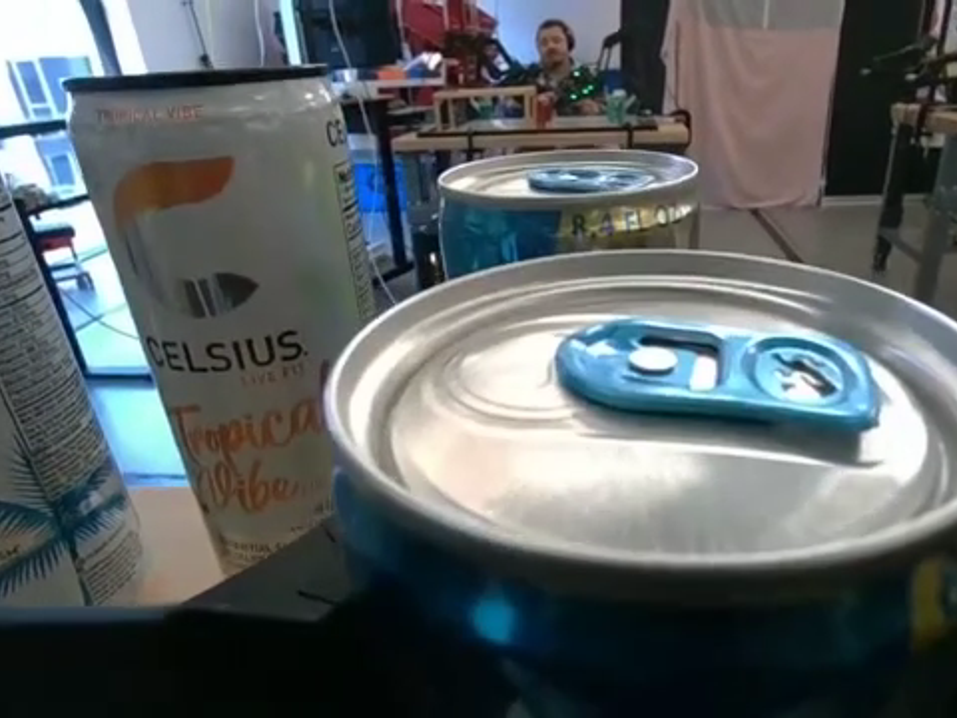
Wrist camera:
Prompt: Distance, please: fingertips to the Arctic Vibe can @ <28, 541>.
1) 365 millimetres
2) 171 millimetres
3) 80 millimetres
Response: 2

